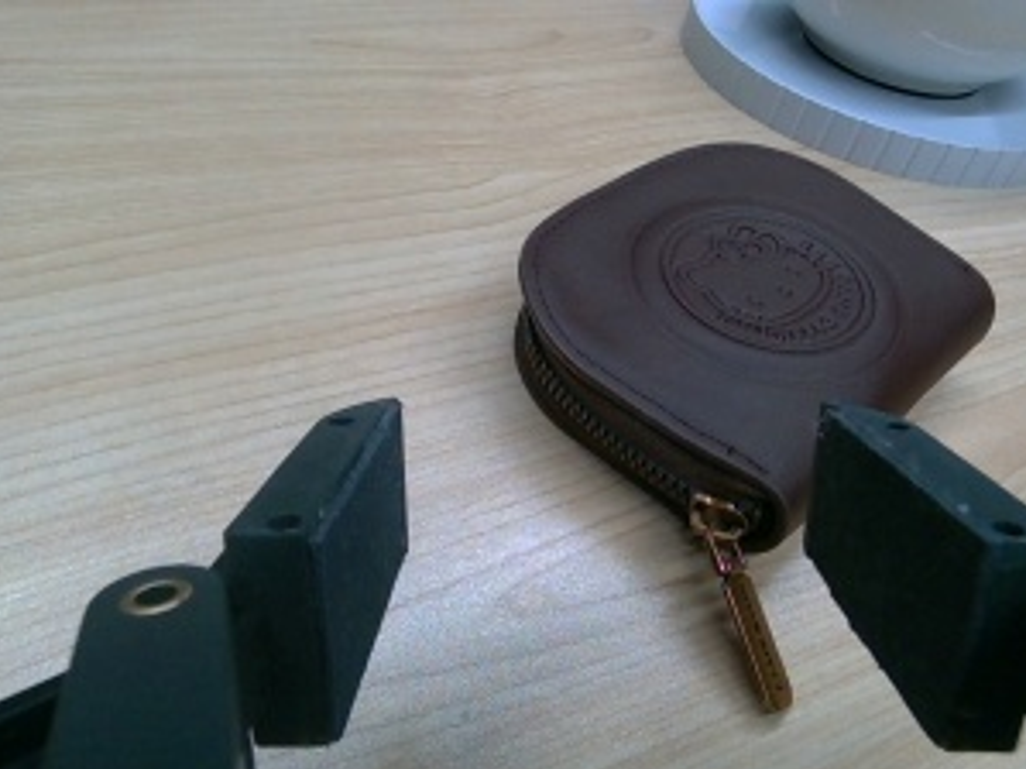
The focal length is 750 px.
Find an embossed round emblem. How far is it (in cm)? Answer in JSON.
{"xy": [763, 283], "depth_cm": 16.7}
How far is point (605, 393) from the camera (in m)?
0.14
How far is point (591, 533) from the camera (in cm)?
15.1
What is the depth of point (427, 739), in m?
0.12
